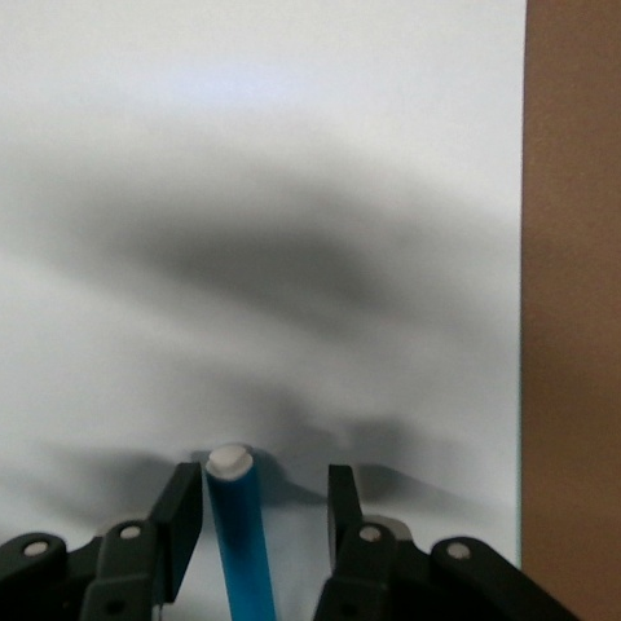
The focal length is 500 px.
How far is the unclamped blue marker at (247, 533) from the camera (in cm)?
16.3
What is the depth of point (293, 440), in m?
0.164
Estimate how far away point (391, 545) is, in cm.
11.2
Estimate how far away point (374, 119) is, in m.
0.140
